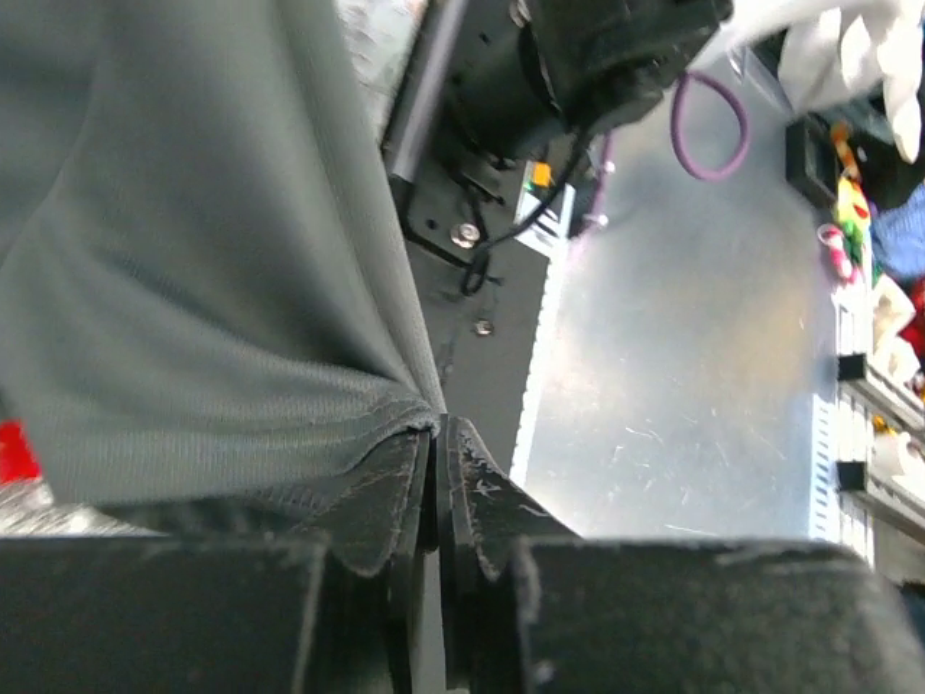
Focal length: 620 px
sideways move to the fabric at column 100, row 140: 123 mm to the left
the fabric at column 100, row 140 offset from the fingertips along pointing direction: 118 mm
